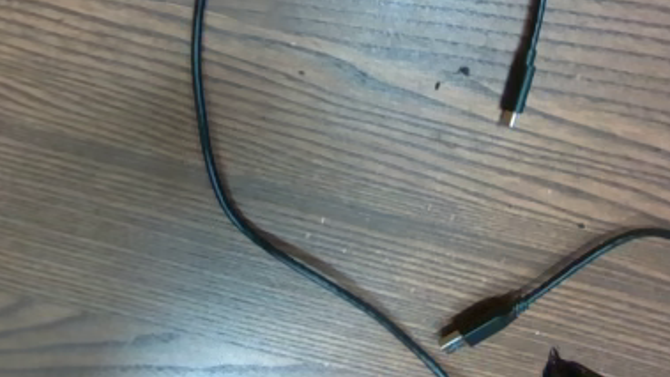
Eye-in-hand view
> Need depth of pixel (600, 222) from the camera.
30.5 cm
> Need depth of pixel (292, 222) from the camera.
29.1 cm
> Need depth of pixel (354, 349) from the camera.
31.1 cm
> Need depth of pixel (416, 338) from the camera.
31.2 cm
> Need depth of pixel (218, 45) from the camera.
26.8 cm
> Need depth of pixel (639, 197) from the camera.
30.4 cm
